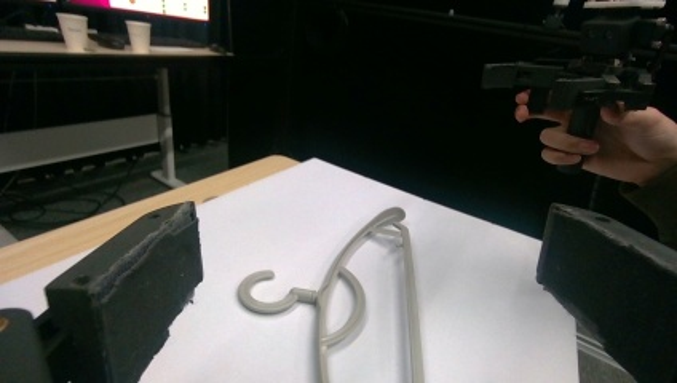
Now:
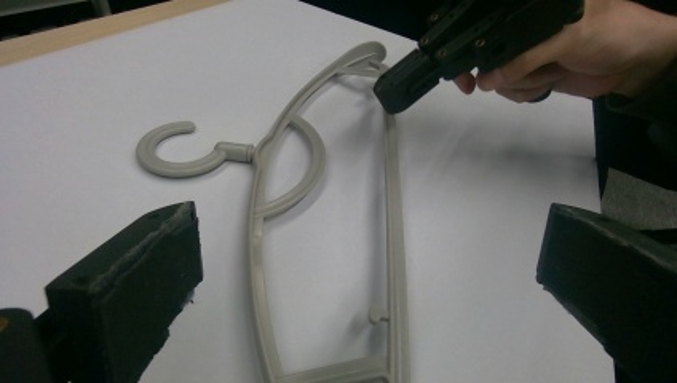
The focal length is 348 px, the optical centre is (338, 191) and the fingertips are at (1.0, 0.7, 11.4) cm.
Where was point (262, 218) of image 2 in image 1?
[325, 346]
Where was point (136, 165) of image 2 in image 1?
[237, 302]
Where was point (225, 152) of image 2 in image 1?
[297, 295]
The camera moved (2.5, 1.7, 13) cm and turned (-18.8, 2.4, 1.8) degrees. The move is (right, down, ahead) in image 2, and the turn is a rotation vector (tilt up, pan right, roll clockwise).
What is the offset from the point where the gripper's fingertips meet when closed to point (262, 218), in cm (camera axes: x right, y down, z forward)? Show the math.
Match in image 1: (325, 346)
Lens distortion: small
With the camera's turn undone = (325, 346) rotated by (18.8, -2.4, -1.8) degrees = (315, 223)
Shift in x = 315 - 262 = 53 px
Pixels from centre = 315 - 338 = -23 px
Depth = (focal length × move right - pixels from centre × move ahead) / shift = (348 × 2.5 - (-23) × 13) / 53 = (870 - (-299)) / 53 = 1169 / 53 = 22.1 cm
Right of the camera = (x - centre x) × depth / focal length = (262 - 338) × 22.1 / 348 = -4.8 cm
Down from the camera = (y - centre y) × depth / focal length = (218 - 191) × 22.1 / 348 = 1.7 cm
Offset = (right, down, depth) - fingertips = (-4.8, 1.7, 22.1) - (1.0, 0.7, 11.4) = (-5.8, 1.0, 10.7) cm
Between the fingers? no
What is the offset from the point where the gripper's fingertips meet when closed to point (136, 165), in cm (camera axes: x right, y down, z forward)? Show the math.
Match in image 1: (237, 302)
Lens distortion: small
With the camera's turn undone = (237, 302) rotated by (18.8, -2.4, -1.8) degrees = (228, 188)
Shift in x = 228 - 136 = 92 px
Pixels from centre = 228 - 338 = -110 px
Depth = (focal length × move right - pixels from centre × move ahead) / shift = (348 × 2.5 - (-110) × 13) / 92 = (870 - (-1430)) / 92 = 2300 / 92 = 25.0 cm
Right of the camera ≈ -14.7 cm
Down from the camera ≈ -1.9 cm
Offset = (right, down, depth) - fingertips = (-14.7, -1.9, 25.0) - (1.0, 0.7, 11.4) = (-15.7, -2.6, 13.6) cm
Between the fingers? no
